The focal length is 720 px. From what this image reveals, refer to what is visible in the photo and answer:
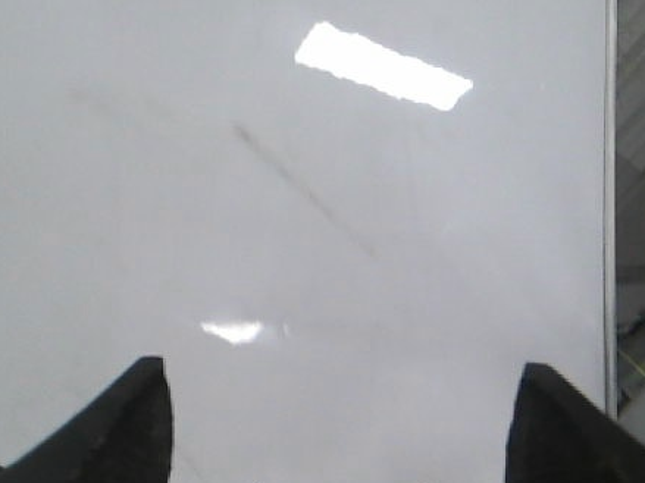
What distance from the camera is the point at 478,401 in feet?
1.470

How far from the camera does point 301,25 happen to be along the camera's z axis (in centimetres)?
31.3

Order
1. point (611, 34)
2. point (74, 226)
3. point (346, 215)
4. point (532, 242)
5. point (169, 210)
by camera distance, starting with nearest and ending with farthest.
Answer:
point (74, 226) → point (169, 210) → point (346, 215) → point (532, 242) → point (611, 34)

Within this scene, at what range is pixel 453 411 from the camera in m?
0.425

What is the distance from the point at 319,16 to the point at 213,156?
0.089 meters

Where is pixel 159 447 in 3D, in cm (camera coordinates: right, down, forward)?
(-2.3, 2.8, 10.4)

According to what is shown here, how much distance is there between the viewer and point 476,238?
17.34 inches

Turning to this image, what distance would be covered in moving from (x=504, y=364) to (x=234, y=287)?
0.246 metres

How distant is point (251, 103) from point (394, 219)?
11.3cm

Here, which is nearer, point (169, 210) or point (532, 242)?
point (169, 210)

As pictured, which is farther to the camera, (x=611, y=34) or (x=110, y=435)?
(x=611, y=34)

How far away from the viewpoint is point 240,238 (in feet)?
0.965

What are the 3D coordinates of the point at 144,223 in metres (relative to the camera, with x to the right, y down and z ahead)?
(-0.063, -0.006, 0.260)

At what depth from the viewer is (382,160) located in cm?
36.4

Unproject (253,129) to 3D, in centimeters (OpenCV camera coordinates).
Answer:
(-2.8, -4.6, 29.6)

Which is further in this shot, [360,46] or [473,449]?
[473,449]

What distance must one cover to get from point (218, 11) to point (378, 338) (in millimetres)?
178

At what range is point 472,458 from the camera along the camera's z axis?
44.3 centimetres

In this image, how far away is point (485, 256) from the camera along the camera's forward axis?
0.451m

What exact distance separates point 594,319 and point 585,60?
0.209 m

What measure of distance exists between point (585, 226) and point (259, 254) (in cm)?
35.8

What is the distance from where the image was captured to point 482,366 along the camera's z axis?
0.452m

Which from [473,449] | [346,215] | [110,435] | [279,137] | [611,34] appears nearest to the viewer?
[110,435]
